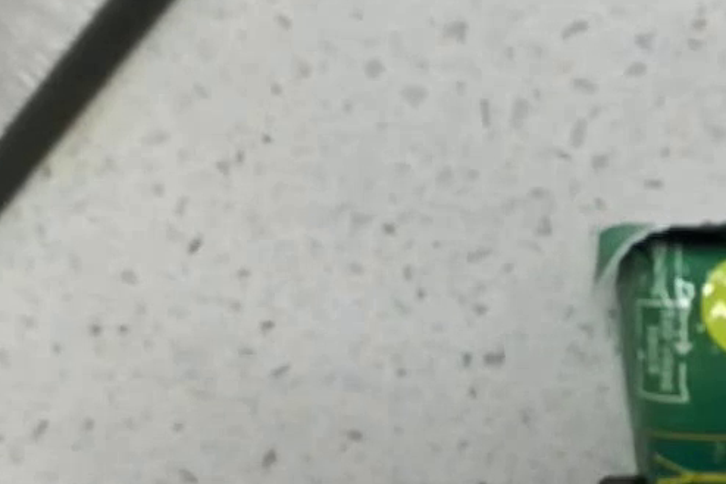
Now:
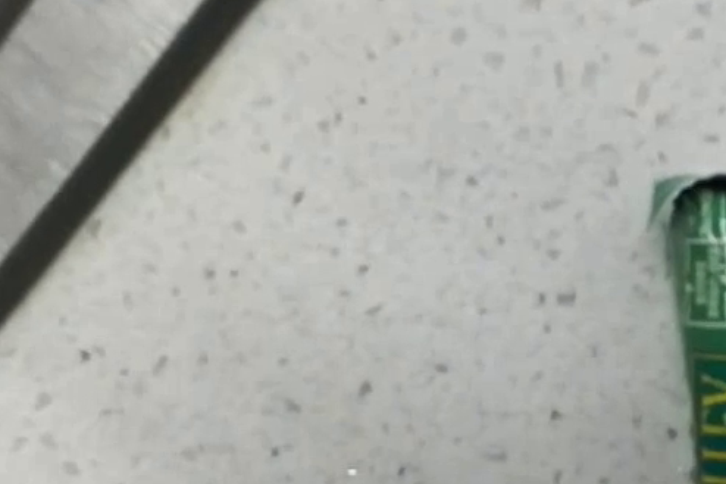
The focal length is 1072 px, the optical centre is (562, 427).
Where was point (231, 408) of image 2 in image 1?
[120, 479]
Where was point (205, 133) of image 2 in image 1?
[90, 172]
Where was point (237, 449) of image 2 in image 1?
out of view
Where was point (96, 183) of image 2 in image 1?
out of view
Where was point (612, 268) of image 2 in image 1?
[545, 326]
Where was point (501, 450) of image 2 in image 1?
out of view
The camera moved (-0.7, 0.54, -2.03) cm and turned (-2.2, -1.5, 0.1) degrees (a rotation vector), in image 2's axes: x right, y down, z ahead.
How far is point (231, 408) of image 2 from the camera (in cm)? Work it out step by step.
Match in image 1: (120, 479)
Lens distortion: small
Corrected for the turn = (120, 479) rotated by (2.2, 1.5, -0.1) degrees = (153, 438)
Parallax in x = 153 - 231 = -78 px
Pixels from centre = 153 - 562 = -409 px
Depth = (focal length × move right - pixels from centre × move ahead) / parallax = (1072 × (-0.7) - (-409) × (-2.03)) / (-78) = (-750.4 - 830.27) / (-78) = -1580.67 / (-78) = 20.3 cm
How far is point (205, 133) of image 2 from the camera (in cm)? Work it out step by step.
Match in image 1: (90, 172)
Lens distortion: small
Corrected for the turn = (90, 172) rotated by (2.2, 1.5, -0.1) degrees = (118, 132)
Parallax in x = 118 - 205 = -87 px
Pixels from centre = 118 - 562 = -444 px
Depth = (focal length × move right - pixels from centre × move ahead) / parallax = (1072 × (-0.7) - (-444) × (-2.03)) / (-87) = (-750.4 - 901.32) / (-87) = -1651.72 / (-87) = 19.0 cm
